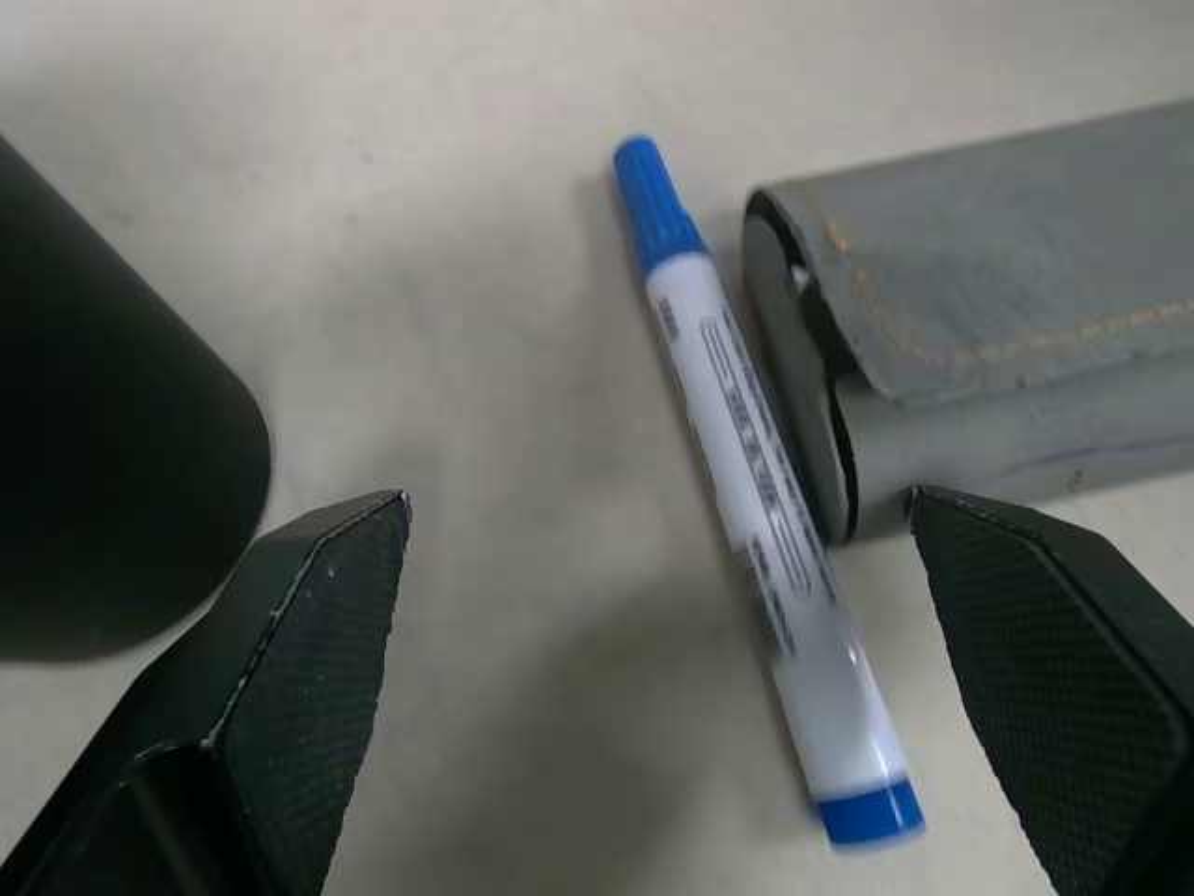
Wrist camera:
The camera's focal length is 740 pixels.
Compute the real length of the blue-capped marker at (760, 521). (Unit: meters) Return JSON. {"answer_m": 0.129}
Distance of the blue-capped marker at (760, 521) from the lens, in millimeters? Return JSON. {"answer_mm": 113}
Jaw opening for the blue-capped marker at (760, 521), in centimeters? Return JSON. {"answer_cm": 1.3}
